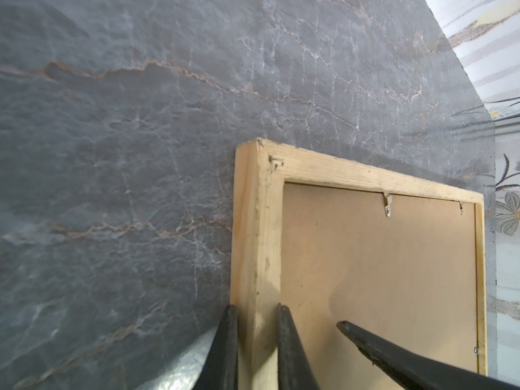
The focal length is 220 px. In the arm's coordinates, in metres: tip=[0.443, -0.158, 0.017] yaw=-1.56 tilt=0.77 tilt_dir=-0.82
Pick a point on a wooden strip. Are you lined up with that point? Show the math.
Wooden strip: pixel (480, 261)
Where the gripper would land if lowered vertically: (256, 317)
Offset right in the picture ≈ 0.425 m
Offset up in the picture ≈ -0.048 m (as if seen from straight overhead; perspective puts the point's pixel above the landing spot)
Picture right, in the arm's axes = (cos(yaw), sin(yaw)) = (cos(-1.56), sin(-1.56)) = (0.011, -1.000)
Picture up, in the arm's axes = (-sin(yaw), cos(yaw)) = (1.000, 0.011)
Move = offset right * picture right + offset up * picture up = 0.425 * (0.011, -1.000) + (-0.048) * (1.000, 0.011) = (-0.043, -0.426) m
Target = tip + move = (0.443, -0.158) + (-0.043, -0.426) = (0.400, -0.584) m
Distance to move = sqrt((-0.043)^2 + (-0.426)^2) = 0.428 m
Lined up (within 0.02 m)? 0.428 >= 0.02, so no
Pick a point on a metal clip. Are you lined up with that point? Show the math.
Metal clip: pixel (386, 195)
Where the gripper would land if lowered vertically: (256, 317)
Offset right in the picture ≈ 0.125 m
Offset up in the picture ≈ 0.048 m
Picture right, in the arm's axes = (cos(yaw), sin(yaw)) = (cos(-1.56), sin(-1.56)) = (0.011, -1.000)
Picture up, in the arm's axes = (-sin(yaw), cos(yaw)) = (1.000, 0.011)
Move = offset right * picture right + offset up * picture up = 0.125 * (0.011, -1.000) + 0.048 * (1.000, 0.011) = (0.049, -0.124) m
Target = tip + move = (0.443, -0.158) + (0.049, -0.124) = (0.492, -0.282) m
Distance to move = sqrt(0.049^2 + (-0.124)^2) = 0.133 m
Lined up (within 0.02 m)? 0.133 >= 0.02, so no
